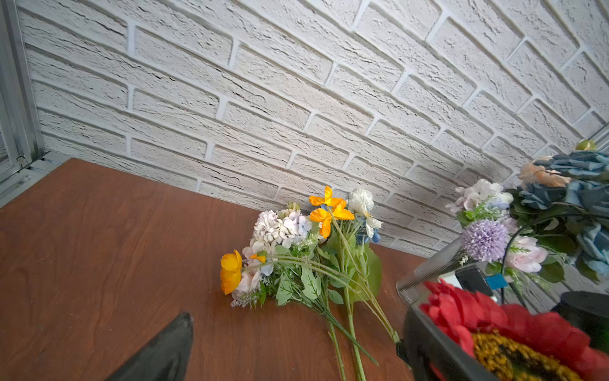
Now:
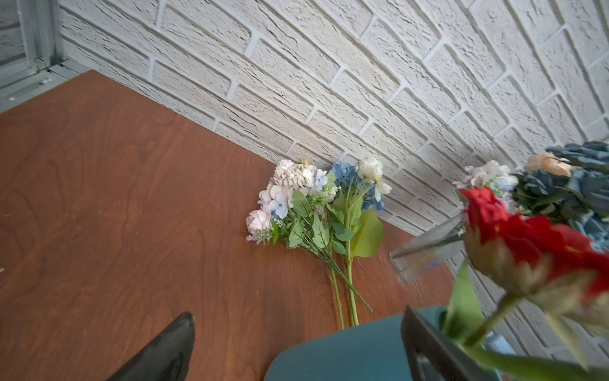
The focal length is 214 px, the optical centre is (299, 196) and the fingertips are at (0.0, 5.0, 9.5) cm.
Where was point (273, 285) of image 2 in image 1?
[266, 358]
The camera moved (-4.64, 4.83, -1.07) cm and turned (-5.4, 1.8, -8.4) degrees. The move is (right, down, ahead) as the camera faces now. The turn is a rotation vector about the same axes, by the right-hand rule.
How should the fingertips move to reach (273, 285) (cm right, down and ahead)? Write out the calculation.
Same point in image 1: (266, 358)
Lens distortion: small, but non-square pixels can throw off triangulation
Depth ≈ 33.7 cm
Right of the camera ≈ -4.1 cm
Down from the camera ≈ 13.1 cm
Offset = (right, down, depth) − fingertips = (-4.1, 13.1, 33.7) − (0.0, 5.0, 9.5) = (-4.1, 8.1, 24.2) cm
Between the fingers? no
